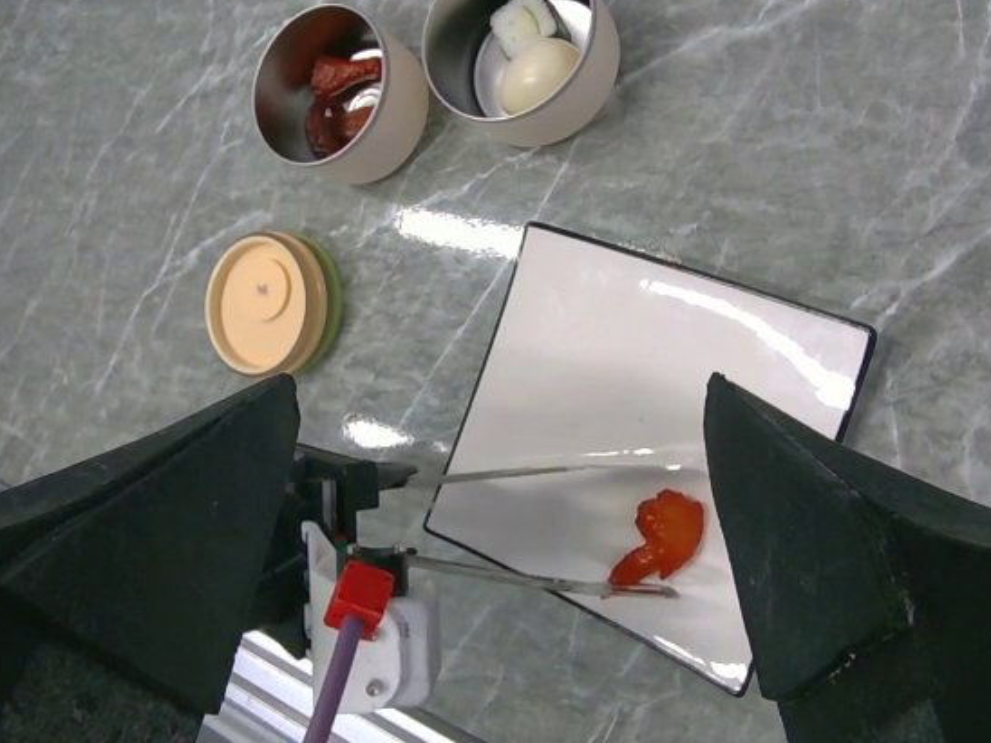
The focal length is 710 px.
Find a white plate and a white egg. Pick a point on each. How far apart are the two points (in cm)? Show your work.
White plate: pixel (610, 340), depth: about 43.8 cm
White egg: pixel (534, 75), depth: about 44.4 cm
Offset across the image: about 17.2 cm
Depth offset = 44.4 - 43.8 = 0.6 cm
Distance = sqrt(offset across the image^2 + depth offset^2) = sqrt(17.2^2 + 0.6^2) = 17.2 cm
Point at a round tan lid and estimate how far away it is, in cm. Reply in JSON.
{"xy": [264, 291], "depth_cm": 53.6}
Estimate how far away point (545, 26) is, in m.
0.459
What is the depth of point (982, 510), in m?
0.081
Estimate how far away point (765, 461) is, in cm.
10.9
